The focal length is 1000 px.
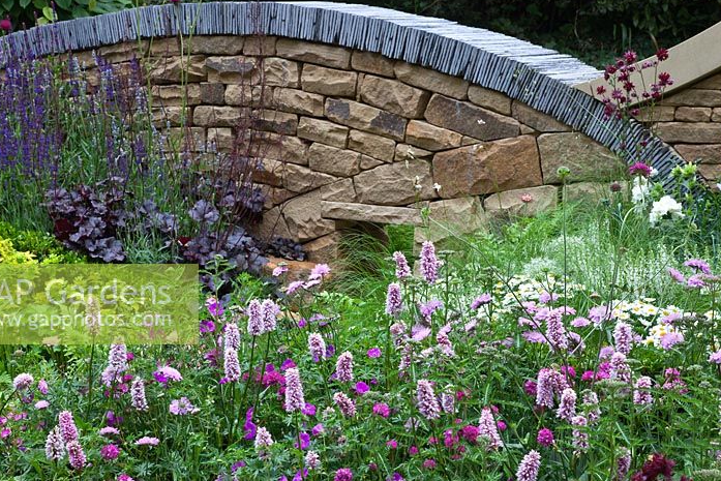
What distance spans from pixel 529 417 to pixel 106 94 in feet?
13.2

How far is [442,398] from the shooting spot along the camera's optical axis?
2.20 m

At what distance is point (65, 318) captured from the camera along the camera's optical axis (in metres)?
3.84

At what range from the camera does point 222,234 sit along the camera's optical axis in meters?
5.31

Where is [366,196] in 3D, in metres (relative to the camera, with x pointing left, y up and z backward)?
(-0.04, 0.25, -5.67)

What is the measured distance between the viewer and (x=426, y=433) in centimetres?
244

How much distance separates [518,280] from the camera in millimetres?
3481

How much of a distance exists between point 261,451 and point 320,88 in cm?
388

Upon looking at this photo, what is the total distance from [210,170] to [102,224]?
1158 mm

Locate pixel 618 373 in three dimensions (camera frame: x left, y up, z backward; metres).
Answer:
(-0.55, -0.29, -2.13)

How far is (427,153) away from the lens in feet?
17.6

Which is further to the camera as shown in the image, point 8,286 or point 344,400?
point 8,286

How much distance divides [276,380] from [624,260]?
1.77 meters

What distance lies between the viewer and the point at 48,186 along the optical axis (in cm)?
511

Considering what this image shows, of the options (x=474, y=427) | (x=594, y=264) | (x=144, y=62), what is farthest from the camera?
(x=144, y=62)

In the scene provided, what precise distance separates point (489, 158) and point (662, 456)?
356 centimetres

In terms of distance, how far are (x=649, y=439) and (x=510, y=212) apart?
2902 millimetres

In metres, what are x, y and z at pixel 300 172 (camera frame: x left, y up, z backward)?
(0.35, 0.40, -5.90)

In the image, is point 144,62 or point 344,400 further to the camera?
point 144,62

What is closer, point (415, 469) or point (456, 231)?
point (415, 469)

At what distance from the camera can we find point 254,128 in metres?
5.68

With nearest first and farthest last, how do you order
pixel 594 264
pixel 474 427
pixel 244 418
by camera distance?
pixel 474 427
pixel 244 418
pixel 594 264

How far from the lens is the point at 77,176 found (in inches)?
214
